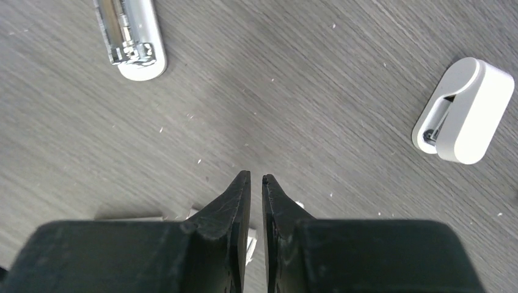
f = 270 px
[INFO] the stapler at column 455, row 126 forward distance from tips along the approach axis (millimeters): 31
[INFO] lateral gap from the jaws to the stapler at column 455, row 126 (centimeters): right: 12.3
